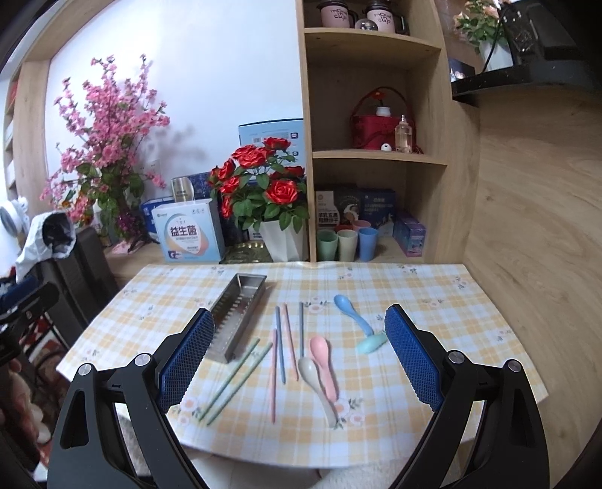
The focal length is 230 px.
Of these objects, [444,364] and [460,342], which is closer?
[444,364]

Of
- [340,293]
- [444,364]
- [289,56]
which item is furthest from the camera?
[289,56]

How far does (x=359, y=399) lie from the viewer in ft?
1.081

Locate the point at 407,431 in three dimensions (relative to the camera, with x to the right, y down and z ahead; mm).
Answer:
(175, 287, 253)

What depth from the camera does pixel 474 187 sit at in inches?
21.98

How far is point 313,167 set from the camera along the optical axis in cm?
60.0

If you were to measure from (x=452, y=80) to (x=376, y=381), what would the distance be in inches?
30.96

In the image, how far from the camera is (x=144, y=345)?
443mm

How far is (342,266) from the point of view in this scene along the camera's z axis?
0.718 meters

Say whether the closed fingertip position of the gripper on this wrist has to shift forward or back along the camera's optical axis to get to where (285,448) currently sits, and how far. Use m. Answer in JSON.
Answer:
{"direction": "forward", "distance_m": 0.128}

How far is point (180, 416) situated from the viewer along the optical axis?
294 millimetres

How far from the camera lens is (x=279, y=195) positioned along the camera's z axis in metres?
0.576

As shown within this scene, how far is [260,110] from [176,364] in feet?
3.323

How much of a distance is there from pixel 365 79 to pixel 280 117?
0.401m

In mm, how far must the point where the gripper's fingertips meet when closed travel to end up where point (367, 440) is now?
304

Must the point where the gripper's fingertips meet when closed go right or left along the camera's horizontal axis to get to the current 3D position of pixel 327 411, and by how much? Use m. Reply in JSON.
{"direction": "right", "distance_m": 0.049}

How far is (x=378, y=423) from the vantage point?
0.916 ft

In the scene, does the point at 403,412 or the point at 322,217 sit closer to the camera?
the point at 403,412

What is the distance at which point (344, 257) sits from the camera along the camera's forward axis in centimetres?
77.9

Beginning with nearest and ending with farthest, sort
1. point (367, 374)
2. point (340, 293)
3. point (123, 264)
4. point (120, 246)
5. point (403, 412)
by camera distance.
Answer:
point (403, 412) → point (367, 374) → point (340, 293) → point (123, 264) → point (120, 246)

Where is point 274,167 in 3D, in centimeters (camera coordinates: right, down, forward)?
(-5.7, -21.1, 56.8)

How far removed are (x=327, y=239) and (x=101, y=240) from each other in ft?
4.554

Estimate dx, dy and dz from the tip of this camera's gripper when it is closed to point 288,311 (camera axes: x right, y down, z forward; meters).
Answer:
(-0.023, 0.115, 0.430)

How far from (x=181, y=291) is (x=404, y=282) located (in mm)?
673

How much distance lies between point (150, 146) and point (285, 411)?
1.259m

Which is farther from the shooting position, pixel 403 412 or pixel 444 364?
pixel 403 412

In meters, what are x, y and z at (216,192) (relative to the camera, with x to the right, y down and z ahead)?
(-0.310, -0.224, 0.844)
